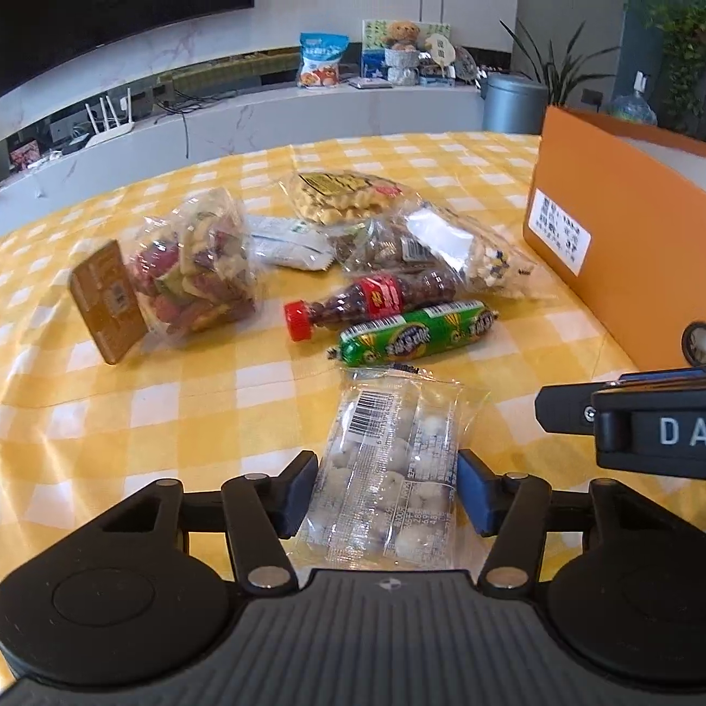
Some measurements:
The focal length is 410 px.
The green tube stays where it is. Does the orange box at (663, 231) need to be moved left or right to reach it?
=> left
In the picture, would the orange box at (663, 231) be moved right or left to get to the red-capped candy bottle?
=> left
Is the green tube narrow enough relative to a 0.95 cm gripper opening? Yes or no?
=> No
